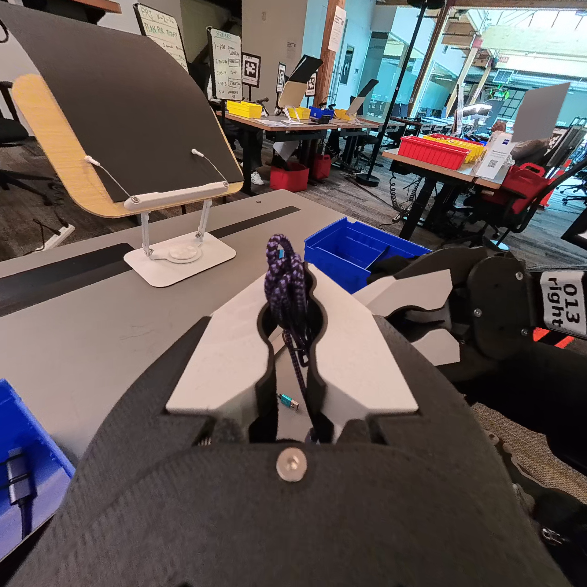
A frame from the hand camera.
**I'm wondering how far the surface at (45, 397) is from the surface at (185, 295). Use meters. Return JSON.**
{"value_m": 0.255}

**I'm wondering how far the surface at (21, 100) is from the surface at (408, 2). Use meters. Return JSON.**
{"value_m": 4.145}

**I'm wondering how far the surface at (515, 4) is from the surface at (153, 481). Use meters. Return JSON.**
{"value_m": 7.878}

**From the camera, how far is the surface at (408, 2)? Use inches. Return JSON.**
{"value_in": 108.0}

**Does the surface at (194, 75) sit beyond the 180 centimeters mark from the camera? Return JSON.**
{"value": true}

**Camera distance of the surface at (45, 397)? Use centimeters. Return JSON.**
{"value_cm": 33.6}

